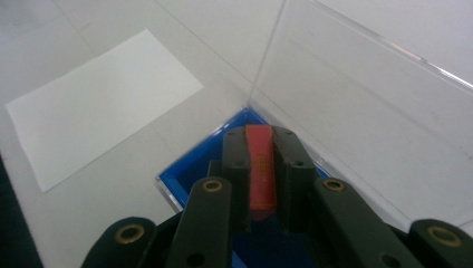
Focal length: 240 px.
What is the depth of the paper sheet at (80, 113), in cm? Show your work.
True span: about 14.8 cm
Edges: (24, 149), (171, 55)
Span in the image = sqrt((171 - 24)^2 + (149 - 55)^2) = 174 px
Depth = focal length * true span / span in the image = 240 * 14.8 / 174 = 20.4 cm
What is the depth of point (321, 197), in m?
0.066
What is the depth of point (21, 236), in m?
0.165
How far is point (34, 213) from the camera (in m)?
0.171
